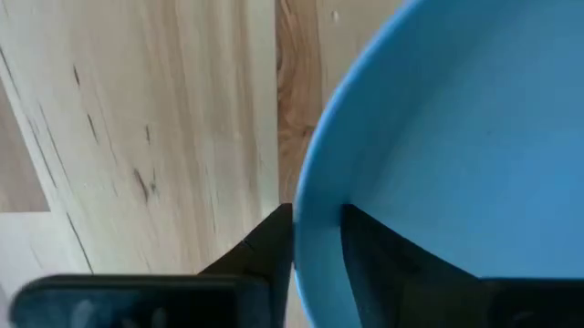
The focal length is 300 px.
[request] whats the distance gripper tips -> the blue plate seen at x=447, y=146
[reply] 51 millimetres
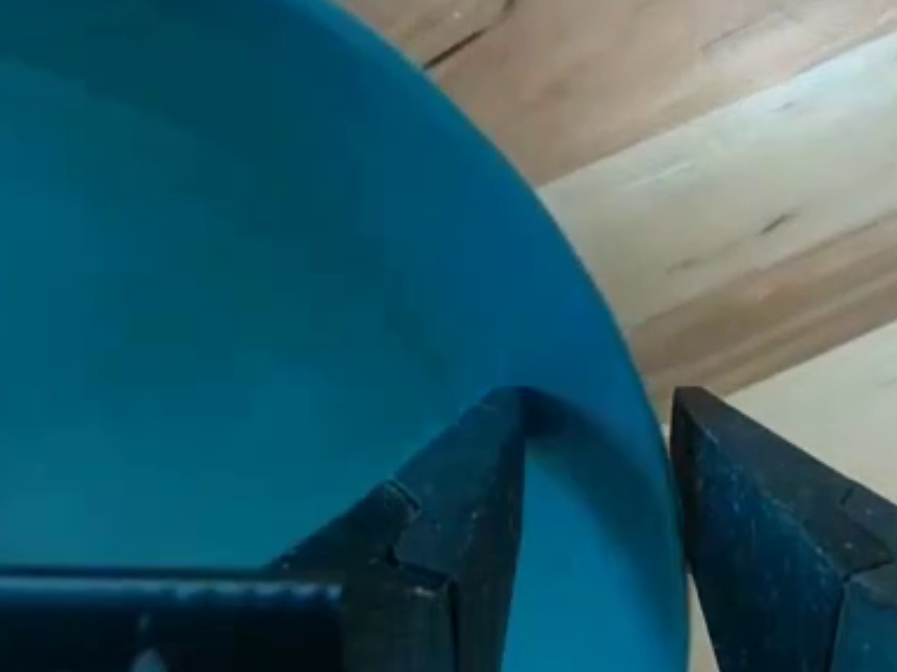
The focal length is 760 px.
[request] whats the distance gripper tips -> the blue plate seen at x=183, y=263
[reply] 65 millimetres
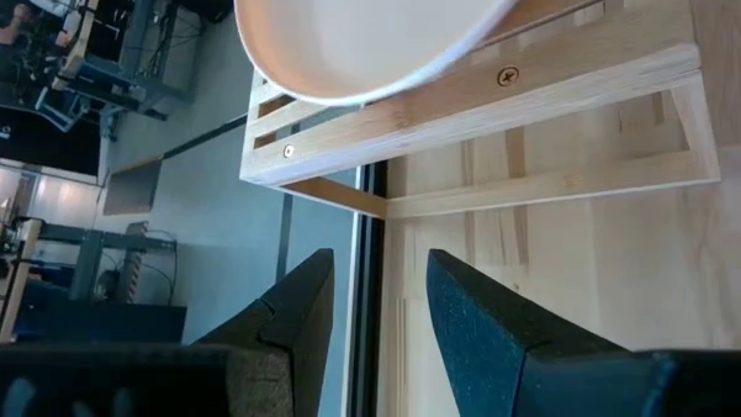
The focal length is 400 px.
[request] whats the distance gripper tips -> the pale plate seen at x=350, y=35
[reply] 145 millimetres
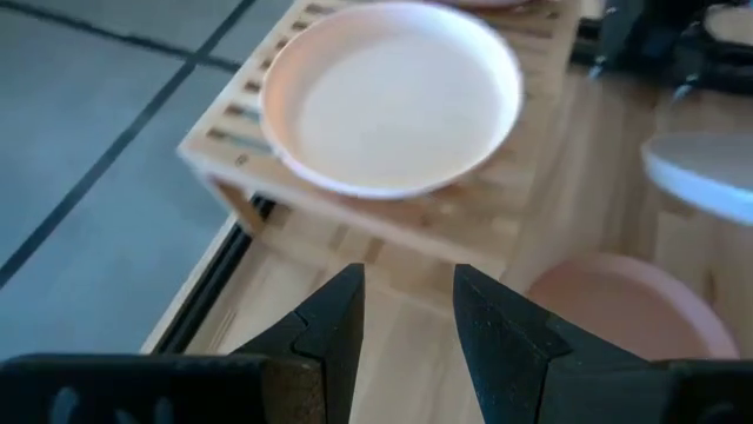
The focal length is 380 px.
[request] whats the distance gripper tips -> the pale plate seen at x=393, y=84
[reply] 227 millimetres
